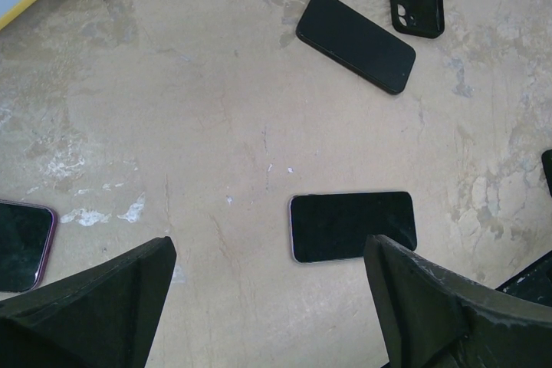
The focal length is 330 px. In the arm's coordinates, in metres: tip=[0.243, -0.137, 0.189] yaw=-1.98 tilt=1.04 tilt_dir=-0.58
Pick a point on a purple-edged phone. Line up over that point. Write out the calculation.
Purple-edged phone: at (6, 229)
Where the gripper would land: (227, 245)
Error right in the picture ≈ -0.178 m
Error up in the picture ≈ 0.011 m
Picture right, in the arm's axes = (cos(yaw), sin(yaw)) = (cos(-1.98), sin(-1.98)) = (-0.398, -0.917)
Picture up, in the arm's axes = (-sin(yaw), cos(yaw)) = (0.917, -0.398)
Move = error right * picture right + error up * picture up = -0.178 * (-0.398, -0.917) + 0.011 * (0.917, -0.398) = (0.081, 0.159) m
Target = tip + move = (0.243, -0.137) + (0.081, 0.159) = (0.324, 0.022) m
Length of the move = sqrt(0.081^2 + 0.159^2) = 0.178 m
Lined up before the move (within 0.02 m)? 0.178 >= 0.02, so no
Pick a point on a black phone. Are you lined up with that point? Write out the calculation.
Black phone: at (333, 218)
Where the gripper would land: (227, 245)
Error right in the picture ≈ 0.109 m
Error up in the picture ≈ 0.029 m
Picture right, in the arm's axes = (cos(yaw), sin(yaw)) = (cos(-1.98), sin(-1.98)) = (-0.398, -0.917)
Picture up, in the arm's axes = (-sin(yaw), cos(yaw)) = (0.917, -0.398)
Move = error right * picture right + error up * picture up = 0.109 * (-0.398, -0.917) + 0.029 * (0.917, -0.398) = (-0.017, -0.111) m
Target = tip + move = (0.243, -0.137) + (-0.017, -0.111) = (0.226, -0.248) m
Length of the move = sqrt((-0.017)^2 + (-0.111)^2) = 0.112 m
Lined up (within 0.02 m)? 0.112 >= 0.02, so no
